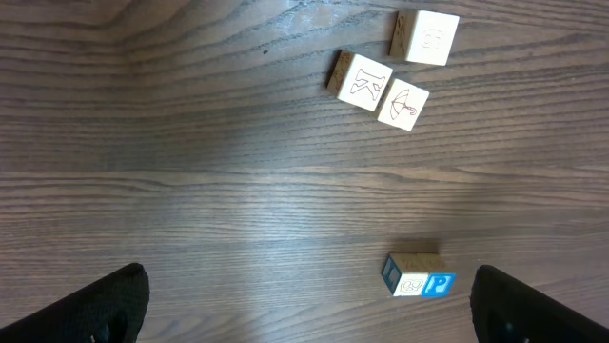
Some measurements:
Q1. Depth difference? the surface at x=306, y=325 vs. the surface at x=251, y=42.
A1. 5.4 in.

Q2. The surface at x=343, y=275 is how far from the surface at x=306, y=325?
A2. Approximately 3.0 in.

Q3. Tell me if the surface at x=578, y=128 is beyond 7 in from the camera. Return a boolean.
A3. true

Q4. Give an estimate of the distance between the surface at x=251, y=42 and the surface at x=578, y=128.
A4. It comes to 12.3 in.

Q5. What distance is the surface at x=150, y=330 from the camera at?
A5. The camera is 11.8 in from the surface at x=150, y=330.

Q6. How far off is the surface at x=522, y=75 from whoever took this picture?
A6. I'd say 10.1 in.

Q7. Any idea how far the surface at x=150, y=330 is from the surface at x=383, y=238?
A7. Best guess: 9.7 in.

